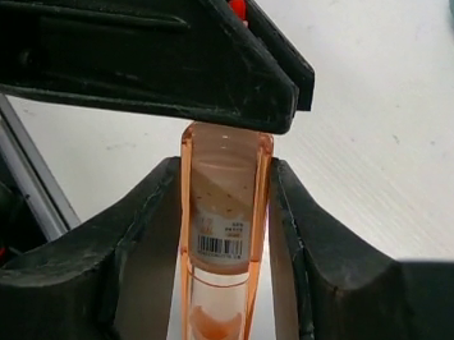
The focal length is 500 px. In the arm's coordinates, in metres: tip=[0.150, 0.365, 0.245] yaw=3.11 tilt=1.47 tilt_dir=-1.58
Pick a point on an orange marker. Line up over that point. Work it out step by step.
Orange marker: pixel (223, 247)
Where the gripper would land: (224, 173)
Error right in the picture: about -0.001 m
Error up in the picture: about -0.020 m
Picture right, in the arm's axes = (cos(yaw), sin(yaw)) = (cos(3.11), sin(3.11)) = (-1.000, 0.032)
Picture up, in the arm's axes = (-sin(yaw), cos(yaw)) = (-0.032, -1.000)
Move = error right * picture right + error up * picture up = -0.001 * (-1.000, 0.032) + (-0.020) * (-0.032, -1.000) = (0.002, 0.020) m
Target = tip + move = (0.150, 0.365) + (0.002, 0.020) = (0.152, 0.385) m
Length of the move = sqrt(0.002^2 + 0.020^2) = 0.02010 m
Lined up before moving (within 0.02 m)? 0.02010 >= 0.02, so no
